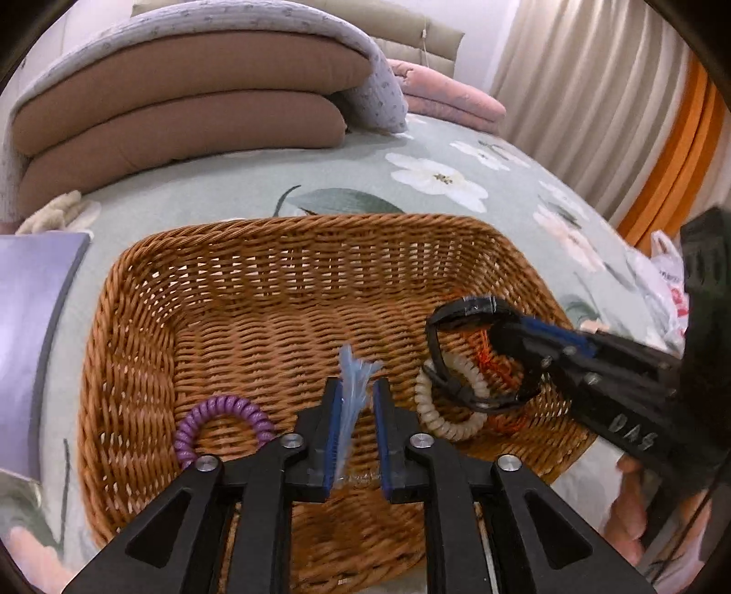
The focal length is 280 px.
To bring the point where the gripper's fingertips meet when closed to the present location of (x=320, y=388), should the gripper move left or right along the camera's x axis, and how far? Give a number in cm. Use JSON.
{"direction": "left", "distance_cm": 2.2}

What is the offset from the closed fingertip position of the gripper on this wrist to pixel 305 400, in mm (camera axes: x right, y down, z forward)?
(-30, 14, 19)

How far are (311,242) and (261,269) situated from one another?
36 millimetres

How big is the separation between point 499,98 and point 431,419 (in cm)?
237.2

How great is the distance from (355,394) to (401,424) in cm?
3.8

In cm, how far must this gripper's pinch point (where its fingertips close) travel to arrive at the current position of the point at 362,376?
0.5

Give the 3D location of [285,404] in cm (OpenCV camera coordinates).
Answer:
(-4.1, 5.0, 14.6)

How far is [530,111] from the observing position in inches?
50.89

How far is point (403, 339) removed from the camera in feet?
0.624

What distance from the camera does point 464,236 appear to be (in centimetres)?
21.5

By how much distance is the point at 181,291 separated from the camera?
0.154m

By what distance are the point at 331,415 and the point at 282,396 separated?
0.067m

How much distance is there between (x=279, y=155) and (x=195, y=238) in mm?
317

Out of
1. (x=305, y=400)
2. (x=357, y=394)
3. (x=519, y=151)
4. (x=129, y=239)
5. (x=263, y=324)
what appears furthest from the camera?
(x=519, y=151)

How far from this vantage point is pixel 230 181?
0.309 m

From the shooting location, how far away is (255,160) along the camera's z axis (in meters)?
0.359

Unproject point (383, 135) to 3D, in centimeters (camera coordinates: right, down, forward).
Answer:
(5.4, -41.4, 56.5)

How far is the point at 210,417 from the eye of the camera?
125 millimetres

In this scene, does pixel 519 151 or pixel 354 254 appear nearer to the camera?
pixel 354 254

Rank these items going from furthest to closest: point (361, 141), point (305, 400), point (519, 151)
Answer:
1. point (519, 151)
2. point (361, 141)
3. point (305, 400)

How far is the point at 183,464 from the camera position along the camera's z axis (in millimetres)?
106

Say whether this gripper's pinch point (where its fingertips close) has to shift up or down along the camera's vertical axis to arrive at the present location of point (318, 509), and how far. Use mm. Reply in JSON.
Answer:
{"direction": "down", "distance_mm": 60}

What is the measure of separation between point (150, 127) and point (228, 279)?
13.26 inches

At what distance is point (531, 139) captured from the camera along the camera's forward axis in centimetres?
139.7

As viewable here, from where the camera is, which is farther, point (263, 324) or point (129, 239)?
point (129, 239)

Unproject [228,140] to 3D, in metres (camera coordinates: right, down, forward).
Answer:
(-0.202, -0.264, 0.339)
